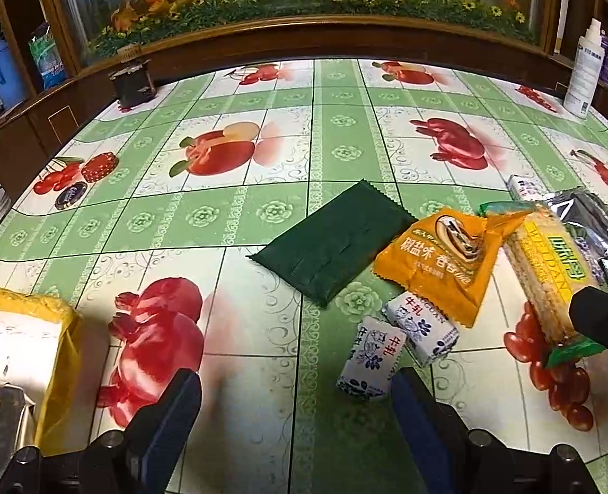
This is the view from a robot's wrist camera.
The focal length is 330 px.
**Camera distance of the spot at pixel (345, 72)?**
Its depth is about 38.3 centimeters.

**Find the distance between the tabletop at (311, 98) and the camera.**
The tabletop at (311, 98) sits about 32.8 centimeters away.

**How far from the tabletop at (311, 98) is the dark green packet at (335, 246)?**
Approximately 22.1 centimeters.

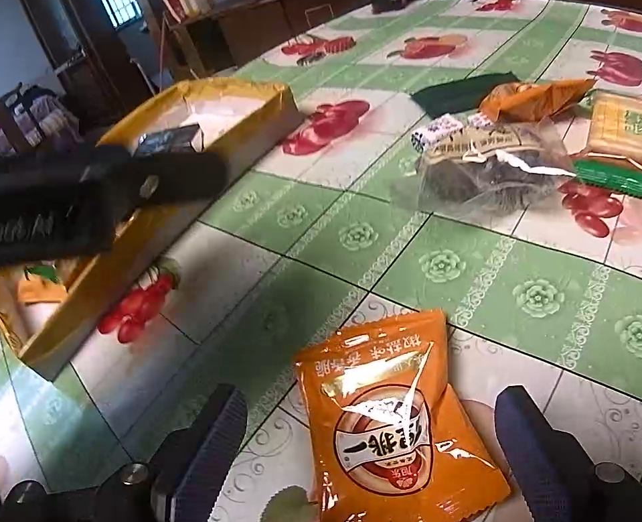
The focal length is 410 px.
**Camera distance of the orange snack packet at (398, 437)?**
Its depth is about 13.0 centimeters.

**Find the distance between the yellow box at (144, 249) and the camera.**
The yellow box at (144, 249) sits about 26.2 centimeters away.

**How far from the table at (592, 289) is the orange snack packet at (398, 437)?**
Approximately 10.5 centimeters.

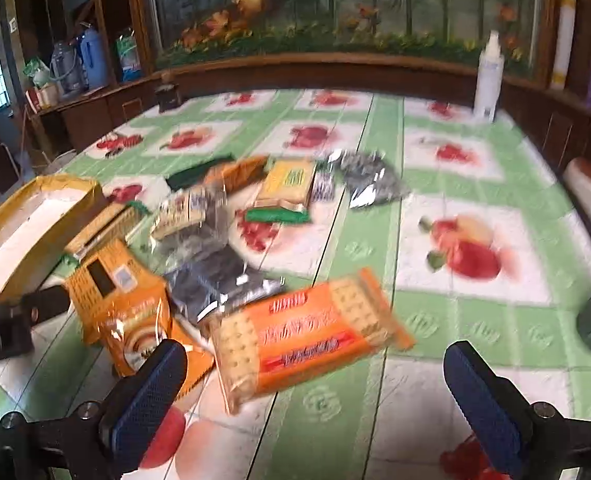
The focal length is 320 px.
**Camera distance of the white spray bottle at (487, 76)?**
Its depth is about 42.7 centimeters.

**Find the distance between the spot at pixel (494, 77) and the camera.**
The spot at pixel (494, 77) sits about 42.2 centimeters away.

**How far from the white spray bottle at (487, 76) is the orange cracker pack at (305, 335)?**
Approximately 52.9 centimeters.

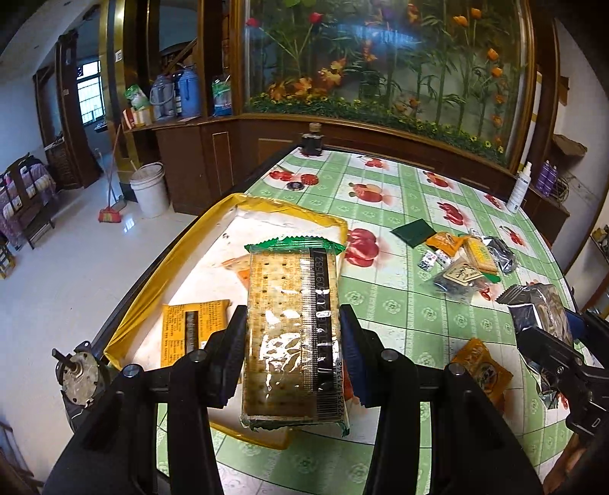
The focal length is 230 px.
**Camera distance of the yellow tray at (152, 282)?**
Its depth is about 22.2 centimeters.

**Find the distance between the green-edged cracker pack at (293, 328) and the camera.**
The green-edged cracker pack at (293, 328) sits about 10.3 centimeters away.

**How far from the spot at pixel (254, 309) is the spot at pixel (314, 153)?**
Approximately 60.5 centimeters.

